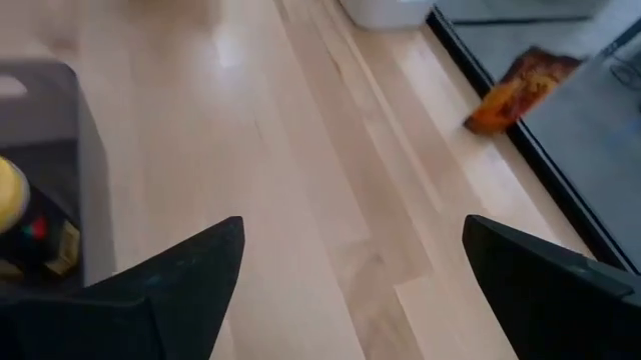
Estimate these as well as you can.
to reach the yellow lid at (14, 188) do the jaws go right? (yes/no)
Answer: No
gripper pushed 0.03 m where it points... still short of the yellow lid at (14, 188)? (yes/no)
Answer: Yes
